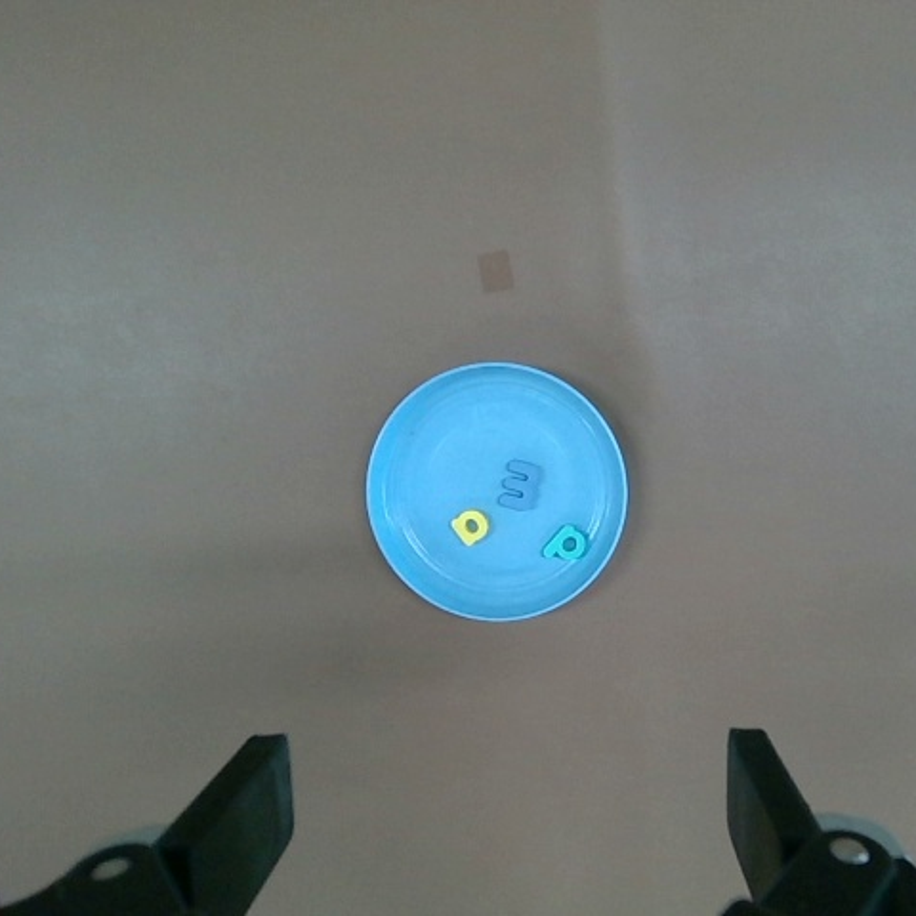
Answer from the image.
[request] How close are the fingertips to the blue plate @ (497, 472), distance-wise?
[reply] ~41.9 centimetres
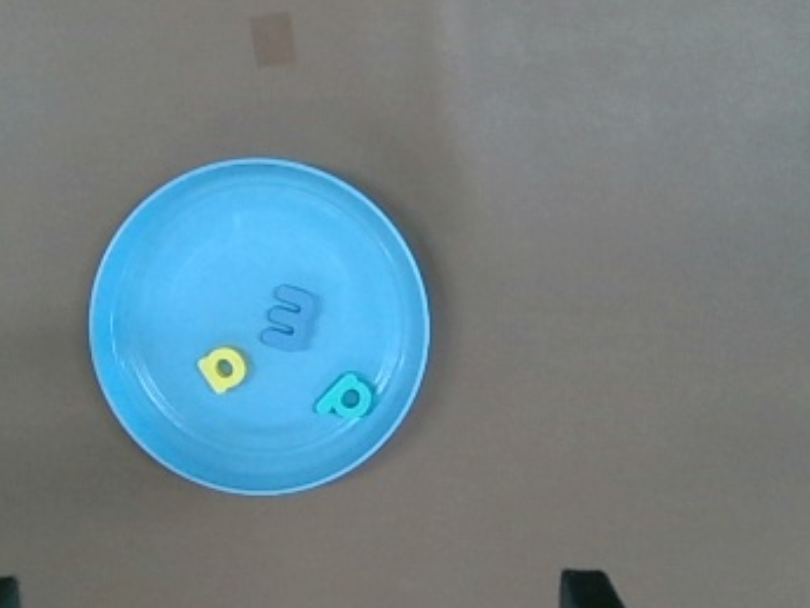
[request] How close are the fingertips to the blue plate @ (259, 259), distance-wise?
[reply] ~38.5 centimetres
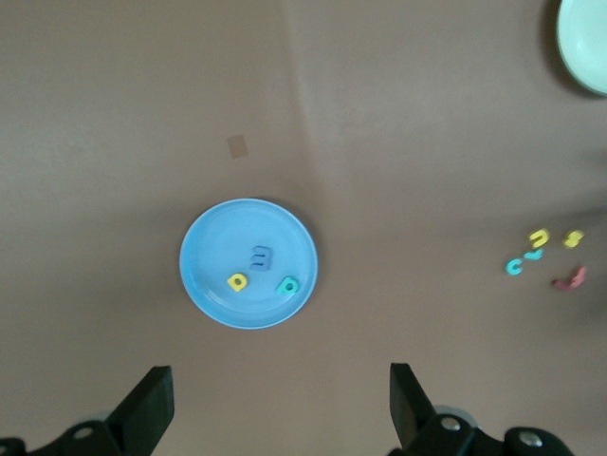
[request] How close are the fingertips to the blue plate @ (251, 237), distance-wise?
[reply] ~38.8 centimetres
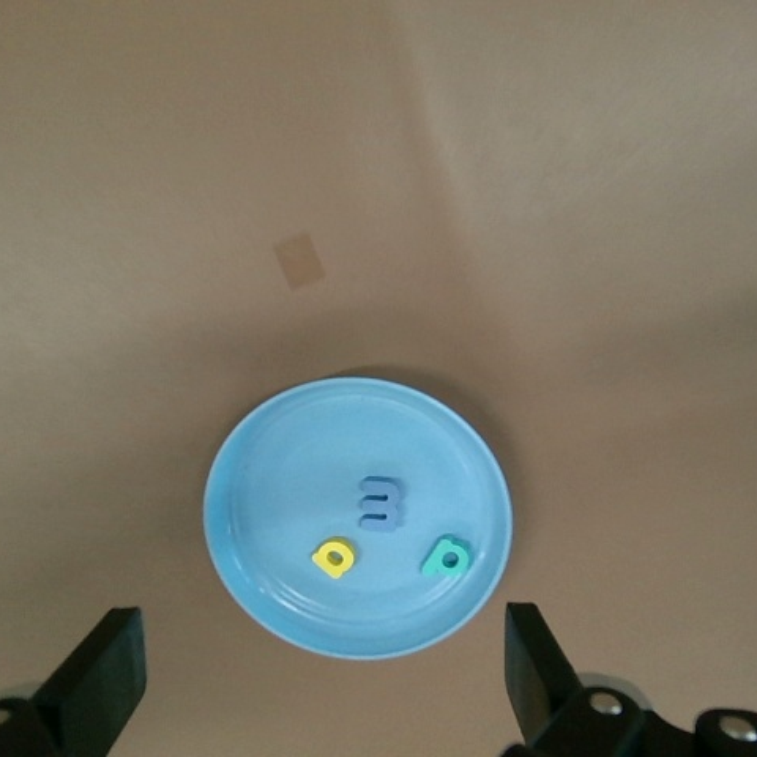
[request] How close are the fingertips to the blue plate @ (292, 466), distance-wise?
[reply] ~24.2 centimetres
